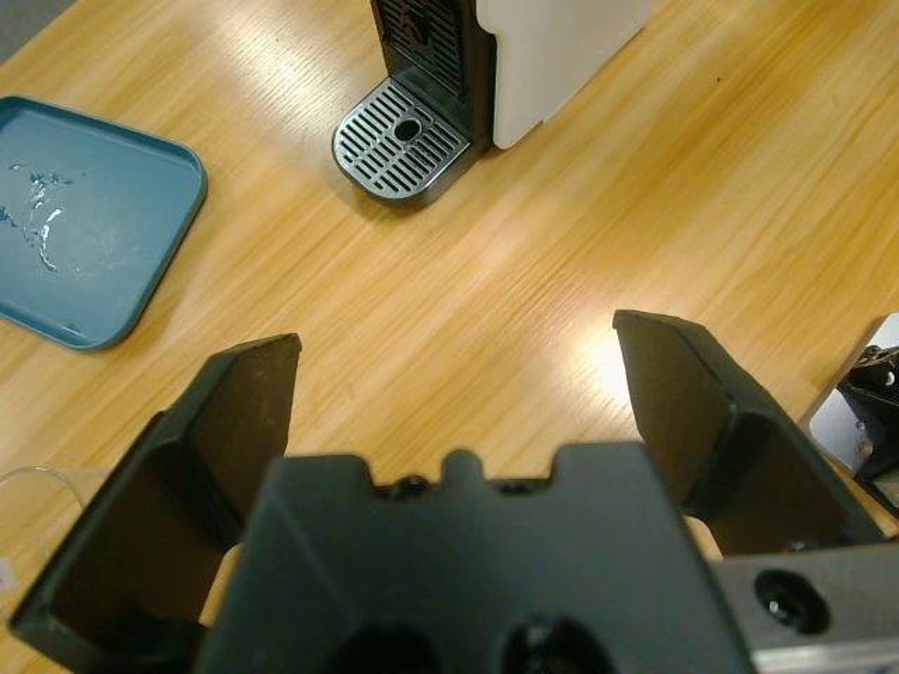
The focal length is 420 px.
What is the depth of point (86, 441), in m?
0.285
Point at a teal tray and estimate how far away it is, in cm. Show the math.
Pixel: (77, 216)
Endpoints: (44, 335), (110, 122)
Size in pixels = sqrt((110 - 44)^2 + (335 - 122)^2) = 223 px
Real size: about 17.6 cm
Distance from the camera = focal length * real size / size in pixels = 420 * 17.6 / 223 = 33.1 cm
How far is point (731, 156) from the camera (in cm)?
30.7
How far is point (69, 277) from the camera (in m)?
0.307
